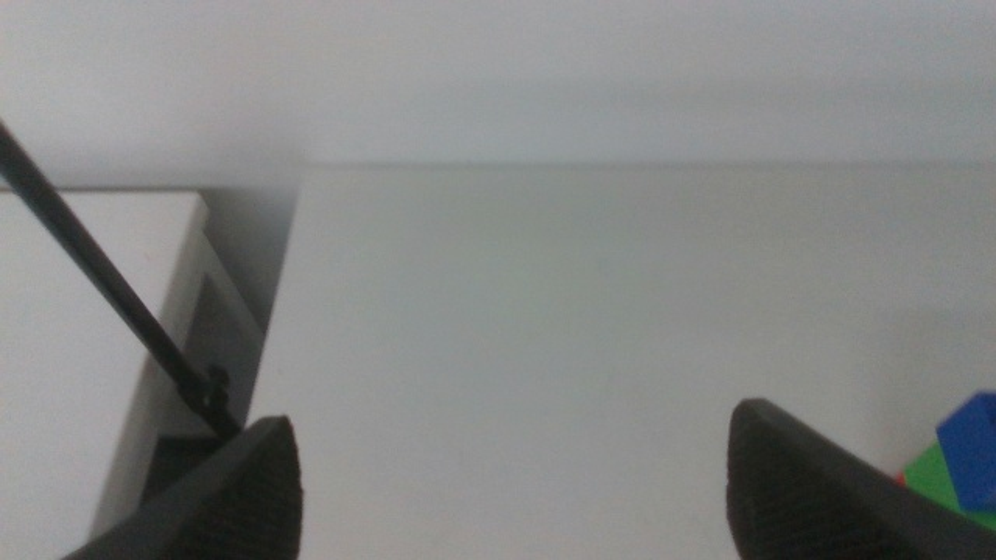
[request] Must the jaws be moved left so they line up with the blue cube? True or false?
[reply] False
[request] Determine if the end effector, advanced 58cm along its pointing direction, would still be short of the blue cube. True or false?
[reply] False
